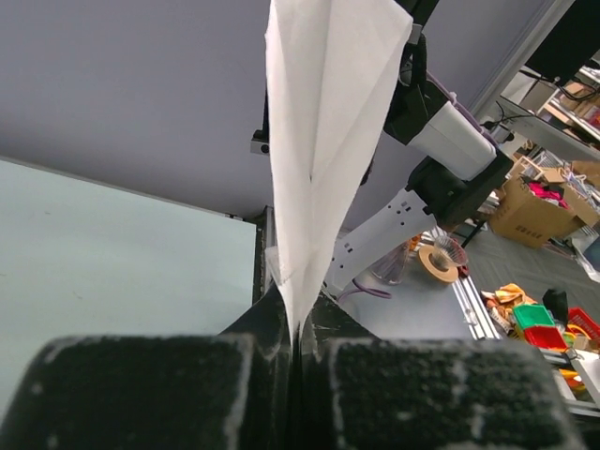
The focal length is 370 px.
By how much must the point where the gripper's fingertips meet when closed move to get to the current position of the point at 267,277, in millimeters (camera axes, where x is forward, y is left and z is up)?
(571, 68, -79)

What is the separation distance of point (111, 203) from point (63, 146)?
0.548 ft

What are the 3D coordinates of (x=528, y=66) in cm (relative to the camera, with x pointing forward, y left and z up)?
(77.8, -48.3, 34.7)

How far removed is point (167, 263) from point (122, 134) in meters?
0.286

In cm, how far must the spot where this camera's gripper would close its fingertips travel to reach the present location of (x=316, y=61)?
8.1

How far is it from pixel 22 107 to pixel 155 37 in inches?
11.72

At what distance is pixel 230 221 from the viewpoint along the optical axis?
804mm

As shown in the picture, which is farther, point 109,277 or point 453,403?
point 109,277

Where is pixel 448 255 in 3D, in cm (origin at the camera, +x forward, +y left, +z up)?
(97.6, -38.8, -7.4)

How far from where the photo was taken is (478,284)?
2513 mm

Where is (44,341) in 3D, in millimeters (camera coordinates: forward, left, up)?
(495, 353, -156)

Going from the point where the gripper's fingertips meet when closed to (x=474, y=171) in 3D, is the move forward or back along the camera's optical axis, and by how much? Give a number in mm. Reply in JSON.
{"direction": "forward", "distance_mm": 311}

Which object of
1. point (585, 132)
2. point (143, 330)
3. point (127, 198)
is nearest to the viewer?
point (143, 330)

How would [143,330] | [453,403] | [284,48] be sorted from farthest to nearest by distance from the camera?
[143,330]
[284,48]
[453,403]

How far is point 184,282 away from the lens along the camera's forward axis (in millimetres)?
648

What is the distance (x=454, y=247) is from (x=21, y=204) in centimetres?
96.4

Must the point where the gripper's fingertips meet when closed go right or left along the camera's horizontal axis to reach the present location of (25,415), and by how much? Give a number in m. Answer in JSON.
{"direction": "left", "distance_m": 0.022}

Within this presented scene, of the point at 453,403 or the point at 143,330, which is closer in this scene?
the point at 453,403

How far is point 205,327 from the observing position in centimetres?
60.5

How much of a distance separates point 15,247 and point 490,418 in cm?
71.6

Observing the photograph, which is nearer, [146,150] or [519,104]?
[146,150]

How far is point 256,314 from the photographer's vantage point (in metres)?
0.093

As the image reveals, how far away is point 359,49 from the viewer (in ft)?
0.337

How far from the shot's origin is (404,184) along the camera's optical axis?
2.904 feet

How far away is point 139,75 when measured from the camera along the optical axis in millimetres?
656

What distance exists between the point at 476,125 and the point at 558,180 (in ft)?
11.680

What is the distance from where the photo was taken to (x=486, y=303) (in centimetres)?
215.9
